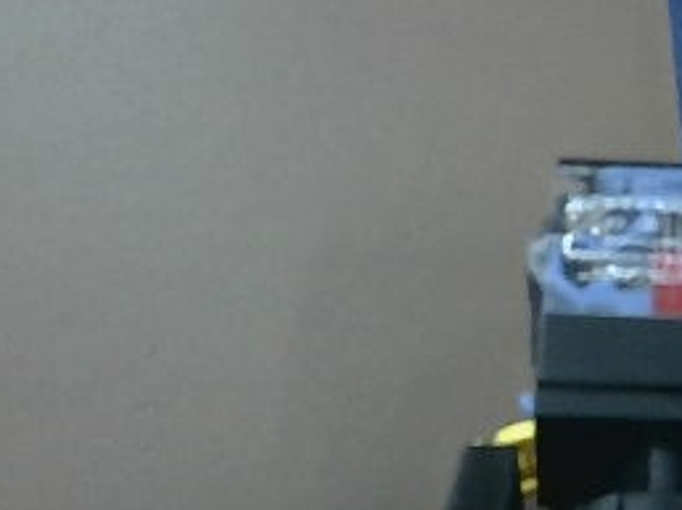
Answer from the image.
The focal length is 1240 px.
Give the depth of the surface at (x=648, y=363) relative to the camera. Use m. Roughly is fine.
Approx. 0.14 metres.

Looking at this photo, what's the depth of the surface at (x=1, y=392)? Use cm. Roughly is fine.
Approx. 18 centimetres.

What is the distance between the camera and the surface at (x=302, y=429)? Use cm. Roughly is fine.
Approx. 18 centimetres.

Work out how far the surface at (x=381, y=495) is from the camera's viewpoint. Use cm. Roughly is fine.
Approx. 17 centimetres.

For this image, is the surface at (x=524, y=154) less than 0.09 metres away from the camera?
No.

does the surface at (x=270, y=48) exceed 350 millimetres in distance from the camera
No.

